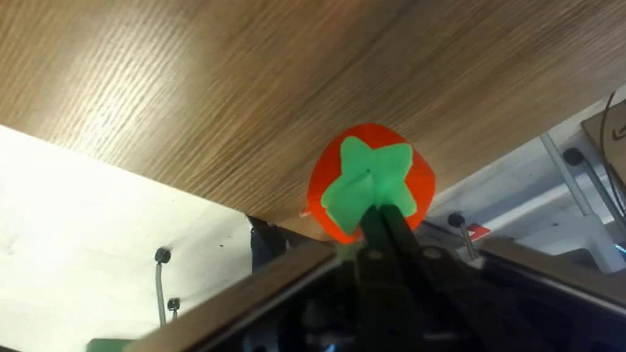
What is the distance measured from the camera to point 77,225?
1.438 meters

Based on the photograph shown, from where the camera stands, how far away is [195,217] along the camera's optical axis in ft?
4.849

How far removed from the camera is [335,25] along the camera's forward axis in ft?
0.693

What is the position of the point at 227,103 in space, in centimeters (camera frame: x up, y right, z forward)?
(3.9, -4.6, 24.3)

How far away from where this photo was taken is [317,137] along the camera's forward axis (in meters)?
0.270

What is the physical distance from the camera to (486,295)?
10.2 centimetres

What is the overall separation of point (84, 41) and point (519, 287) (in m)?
0.204

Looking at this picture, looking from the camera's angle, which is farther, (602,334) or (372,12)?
(372,12)

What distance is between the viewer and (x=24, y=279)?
1665 mm

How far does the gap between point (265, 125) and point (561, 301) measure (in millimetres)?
184

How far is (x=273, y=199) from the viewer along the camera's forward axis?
314 mm

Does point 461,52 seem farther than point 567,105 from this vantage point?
No

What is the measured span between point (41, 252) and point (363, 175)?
1.699 m

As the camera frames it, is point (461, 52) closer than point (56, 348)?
Yes

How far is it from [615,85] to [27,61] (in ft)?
1.026

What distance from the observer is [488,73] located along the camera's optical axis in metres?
0.243

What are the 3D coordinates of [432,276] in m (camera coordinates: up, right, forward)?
(-0.026, 0.030, 0.114)

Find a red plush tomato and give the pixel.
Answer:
(368, 134)
